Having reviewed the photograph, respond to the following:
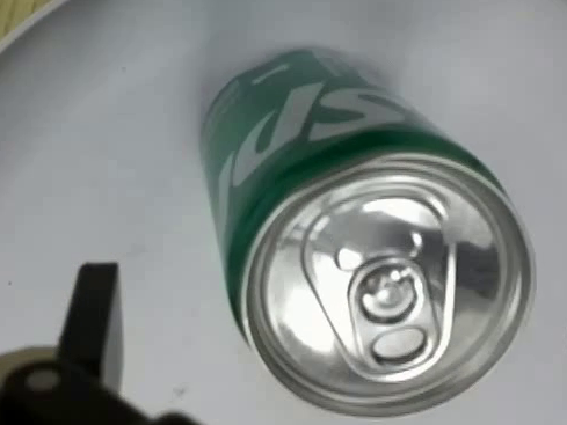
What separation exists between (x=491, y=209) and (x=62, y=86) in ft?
0.431

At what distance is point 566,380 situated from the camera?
0.296 m

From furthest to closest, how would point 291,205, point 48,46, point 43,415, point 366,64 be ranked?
point 366,64 → point 48,46 → point 291,205 → point 43,415

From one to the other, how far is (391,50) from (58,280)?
0.123 meters

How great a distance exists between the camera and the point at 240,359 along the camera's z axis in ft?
0.919

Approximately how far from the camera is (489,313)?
0.530 feet

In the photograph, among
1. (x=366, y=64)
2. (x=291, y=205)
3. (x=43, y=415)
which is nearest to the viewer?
(x=43, y=415)

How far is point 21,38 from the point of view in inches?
8.70

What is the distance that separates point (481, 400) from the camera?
297 millimetres

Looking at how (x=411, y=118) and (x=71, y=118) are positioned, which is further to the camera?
(x=71, y=118)

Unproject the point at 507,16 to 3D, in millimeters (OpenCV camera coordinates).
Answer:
(62, -55, 245)

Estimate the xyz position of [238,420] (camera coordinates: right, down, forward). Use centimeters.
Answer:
(-1.6, 7.1, 28.8)

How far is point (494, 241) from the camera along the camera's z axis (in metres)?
0.158

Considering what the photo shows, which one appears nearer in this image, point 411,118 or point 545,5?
point 411,118

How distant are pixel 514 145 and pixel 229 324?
104mm

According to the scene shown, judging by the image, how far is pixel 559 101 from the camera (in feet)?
0.844

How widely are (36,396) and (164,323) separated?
0.166 meters

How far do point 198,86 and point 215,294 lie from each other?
68 mm

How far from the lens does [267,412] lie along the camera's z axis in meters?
0.289

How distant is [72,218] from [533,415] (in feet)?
0.555

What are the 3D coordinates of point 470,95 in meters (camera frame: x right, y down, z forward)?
(0.054, -0.034, 0.255)

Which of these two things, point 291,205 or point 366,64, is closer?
point 291,205

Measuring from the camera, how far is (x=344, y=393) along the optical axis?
165 millimetres
